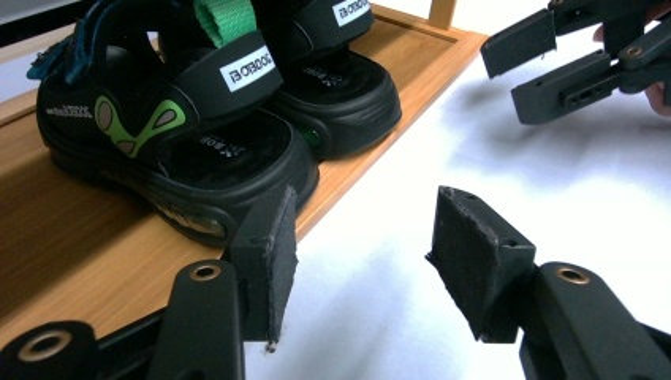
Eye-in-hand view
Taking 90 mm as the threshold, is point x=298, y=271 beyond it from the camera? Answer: Yes
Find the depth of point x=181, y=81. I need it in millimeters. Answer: About 122 mm
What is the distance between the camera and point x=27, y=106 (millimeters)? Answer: About 232 mm
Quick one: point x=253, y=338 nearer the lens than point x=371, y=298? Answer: Yes
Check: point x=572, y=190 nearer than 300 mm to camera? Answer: Yes
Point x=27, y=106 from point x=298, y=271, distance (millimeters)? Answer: About 225 mm
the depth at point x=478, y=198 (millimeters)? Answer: About 91 mm
